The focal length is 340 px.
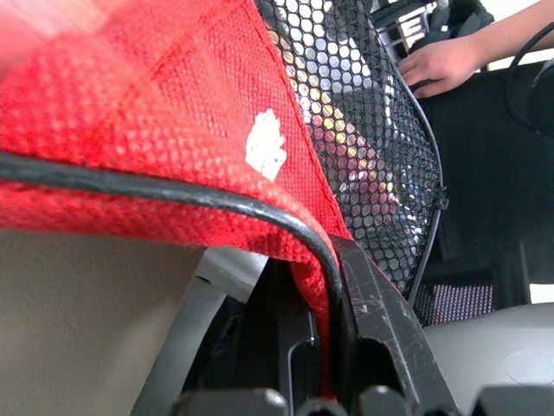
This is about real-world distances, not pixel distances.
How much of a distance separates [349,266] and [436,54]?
1.894 ft

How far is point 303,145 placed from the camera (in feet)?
0.365

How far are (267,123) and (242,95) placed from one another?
13mm

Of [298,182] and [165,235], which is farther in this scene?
[298,182]

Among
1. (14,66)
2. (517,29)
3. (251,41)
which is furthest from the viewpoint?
(517,29)

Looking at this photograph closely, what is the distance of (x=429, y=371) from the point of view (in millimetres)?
57

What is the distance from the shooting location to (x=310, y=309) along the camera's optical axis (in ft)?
0.206

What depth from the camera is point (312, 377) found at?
60 mm

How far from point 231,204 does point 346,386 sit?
39 mm

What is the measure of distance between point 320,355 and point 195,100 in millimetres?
57

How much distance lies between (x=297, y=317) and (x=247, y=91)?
0.211 feet

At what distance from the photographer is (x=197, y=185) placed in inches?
2.15

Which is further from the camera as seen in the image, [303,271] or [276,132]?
[276,132]

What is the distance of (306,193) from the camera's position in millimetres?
113

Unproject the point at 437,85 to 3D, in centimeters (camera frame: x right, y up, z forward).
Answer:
(26.0, 20.3, 54.9)

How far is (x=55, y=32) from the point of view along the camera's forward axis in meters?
0.061

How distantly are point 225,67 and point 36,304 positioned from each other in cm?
7.6

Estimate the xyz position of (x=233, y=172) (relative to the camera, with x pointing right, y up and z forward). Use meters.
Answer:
(-0.007, 0.006, 0.056)

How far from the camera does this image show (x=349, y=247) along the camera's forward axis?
8.0 centimetres

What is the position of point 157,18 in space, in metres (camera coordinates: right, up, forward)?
(-0.025, 0.040, 0.070)

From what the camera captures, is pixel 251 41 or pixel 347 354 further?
pixel 251 41

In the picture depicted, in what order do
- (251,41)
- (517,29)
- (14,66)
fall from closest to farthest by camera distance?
(14,66), (251,41), (517,29)

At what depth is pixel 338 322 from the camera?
6.6cm
